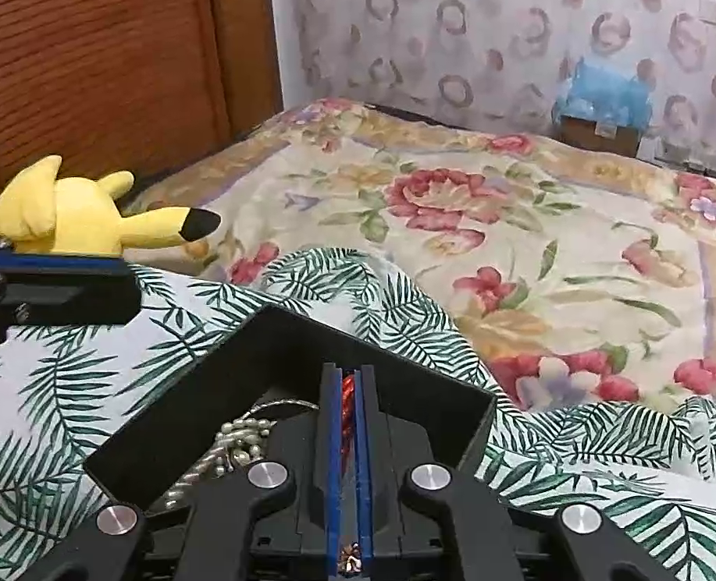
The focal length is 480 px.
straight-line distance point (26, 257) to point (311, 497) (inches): 4
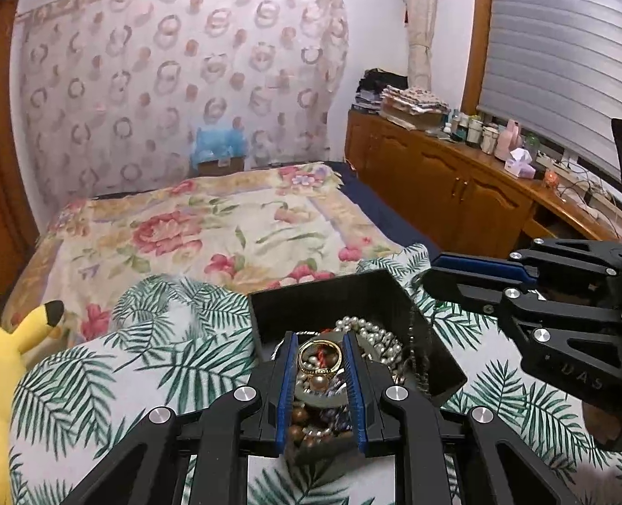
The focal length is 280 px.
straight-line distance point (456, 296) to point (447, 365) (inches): 4
